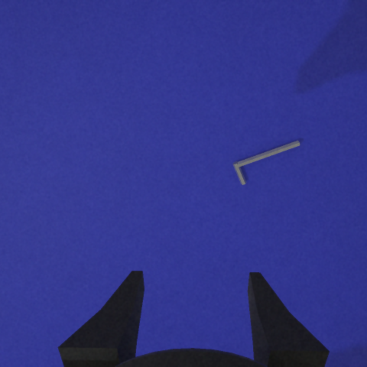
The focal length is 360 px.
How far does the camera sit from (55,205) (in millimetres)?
245

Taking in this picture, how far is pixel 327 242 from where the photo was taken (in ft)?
0.816

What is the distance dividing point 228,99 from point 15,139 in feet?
0.425

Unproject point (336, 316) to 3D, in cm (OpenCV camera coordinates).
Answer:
(12.3, 10.7, 28.6)

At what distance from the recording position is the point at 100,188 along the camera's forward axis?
23.6cm

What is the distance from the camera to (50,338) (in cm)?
31.7

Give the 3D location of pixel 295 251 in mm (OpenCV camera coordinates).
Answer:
(80, 49, 254)

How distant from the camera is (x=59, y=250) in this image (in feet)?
0.870

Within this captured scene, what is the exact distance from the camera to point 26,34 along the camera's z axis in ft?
0.627

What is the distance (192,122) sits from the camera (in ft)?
0.689

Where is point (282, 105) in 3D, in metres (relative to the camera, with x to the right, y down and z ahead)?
(0.056, -0.044, 0.202)

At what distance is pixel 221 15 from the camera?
0.592ft

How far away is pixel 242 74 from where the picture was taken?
7.66 inches

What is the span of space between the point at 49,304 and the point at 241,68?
9.18 inches

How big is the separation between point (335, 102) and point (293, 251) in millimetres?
109

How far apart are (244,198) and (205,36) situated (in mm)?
102
